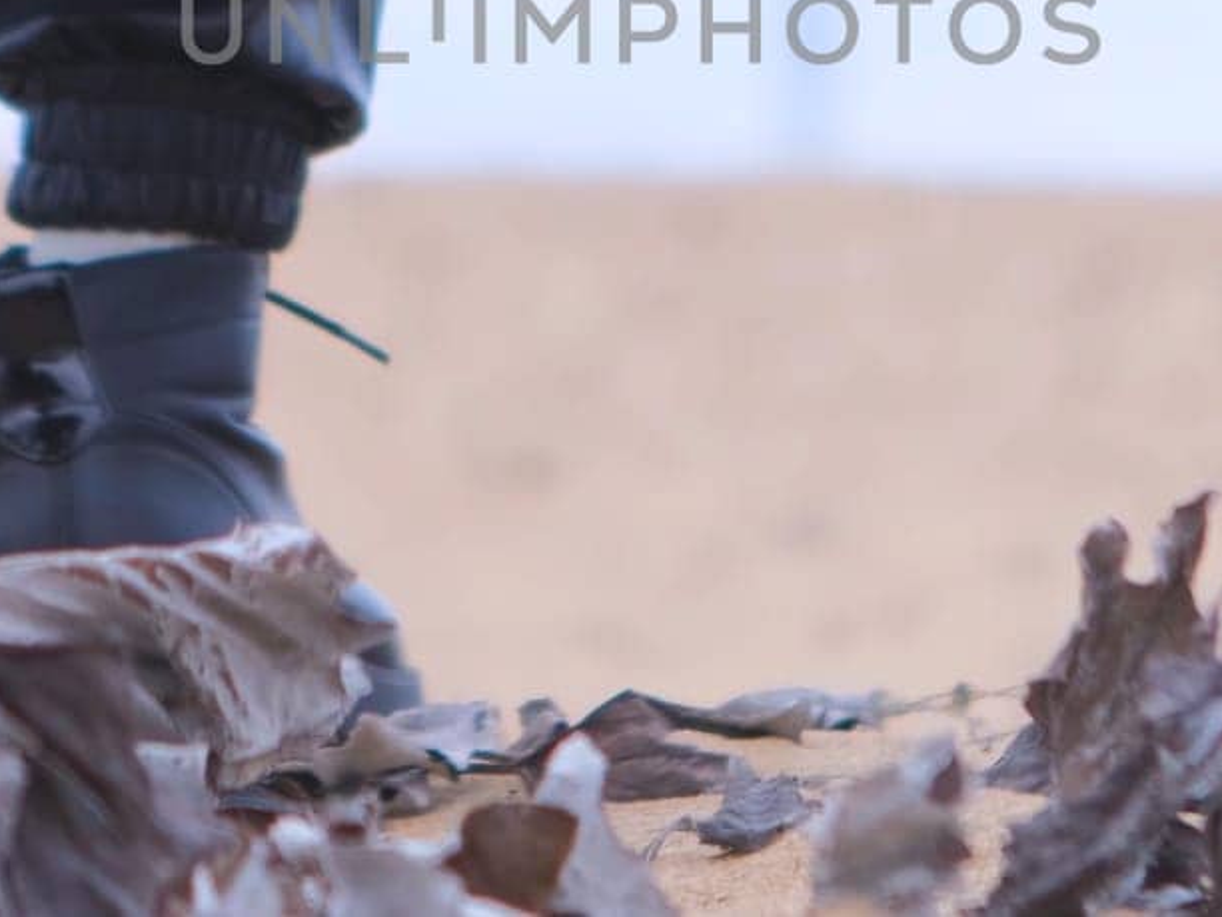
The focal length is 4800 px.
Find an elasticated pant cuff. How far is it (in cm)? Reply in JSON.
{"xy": [162, 172], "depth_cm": 154.1}
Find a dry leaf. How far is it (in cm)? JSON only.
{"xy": [184, 634], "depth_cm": 109.9}
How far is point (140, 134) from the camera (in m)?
1.536
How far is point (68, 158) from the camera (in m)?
1.546
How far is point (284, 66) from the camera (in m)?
1.530
